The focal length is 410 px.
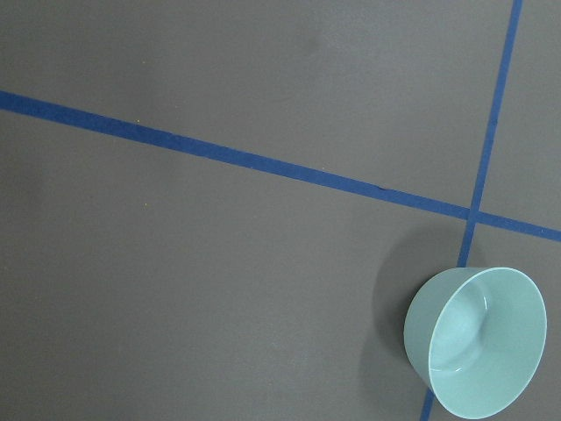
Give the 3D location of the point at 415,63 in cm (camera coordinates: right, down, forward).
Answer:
(10.2, -11.3, 30.9)

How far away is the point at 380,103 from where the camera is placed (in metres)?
0.303

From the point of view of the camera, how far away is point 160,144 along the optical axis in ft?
0.830

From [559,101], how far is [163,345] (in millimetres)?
392

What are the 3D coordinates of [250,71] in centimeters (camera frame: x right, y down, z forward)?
(-2.0, -9.2, 26.7)

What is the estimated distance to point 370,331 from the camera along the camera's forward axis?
32.2 cm

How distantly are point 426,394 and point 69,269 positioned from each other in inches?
11.75

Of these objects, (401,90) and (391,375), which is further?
(391,375)

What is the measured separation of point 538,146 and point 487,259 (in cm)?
11.2

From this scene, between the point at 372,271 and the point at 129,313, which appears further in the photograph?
the point at 372,271

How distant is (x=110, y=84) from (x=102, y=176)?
55 millimetres

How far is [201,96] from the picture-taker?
25.8 centimetres

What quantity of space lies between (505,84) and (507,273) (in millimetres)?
158

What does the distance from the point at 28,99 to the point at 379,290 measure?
0.882 ft

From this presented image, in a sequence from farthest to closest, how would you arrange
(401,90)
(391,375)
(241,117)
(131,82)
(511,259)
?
1. (511,259)
2. (391,375)
3. (401,90)
4. (241,117)
5. (131,82)

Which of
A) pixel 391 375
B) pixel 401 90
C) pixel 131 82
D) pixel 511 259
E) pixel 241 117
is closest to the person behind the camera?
pixel 131 82

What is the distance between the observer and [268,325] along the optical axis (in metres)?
0.292

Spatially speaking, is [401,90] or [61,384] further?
[401,90]

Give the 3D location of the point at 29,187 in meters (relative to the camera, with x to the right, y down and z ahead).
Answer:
(-0.143, -0.014, 0.231)

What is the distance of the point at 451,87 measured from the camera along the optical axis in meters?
0.323

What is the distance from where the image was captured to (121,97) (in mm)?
243

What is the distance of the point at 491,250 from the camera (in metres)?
0.357

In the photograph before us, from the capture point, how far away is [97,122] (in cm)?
24.0
